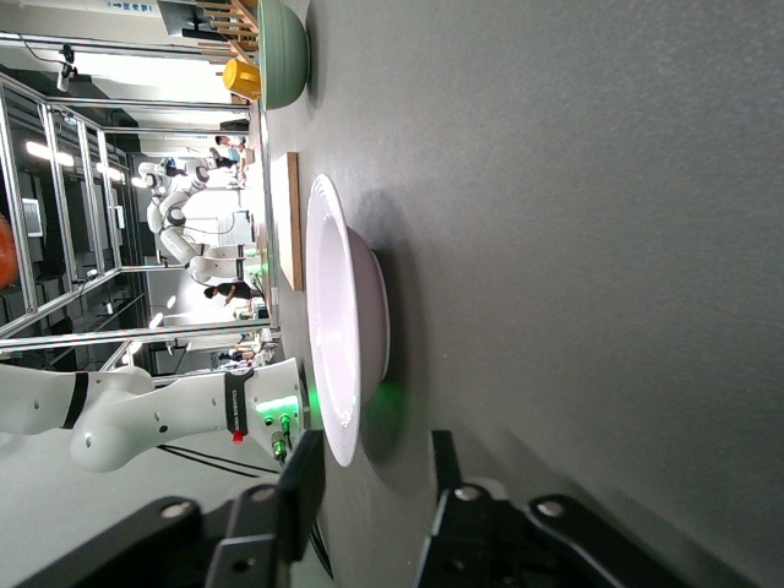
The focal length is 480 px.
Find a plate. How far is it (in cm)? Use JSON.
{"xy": [338, 355], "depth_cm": 40.4}
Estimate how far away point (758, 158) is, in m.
0.087
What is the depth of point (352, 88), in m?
0.383
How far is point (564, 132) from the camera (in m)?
0.139
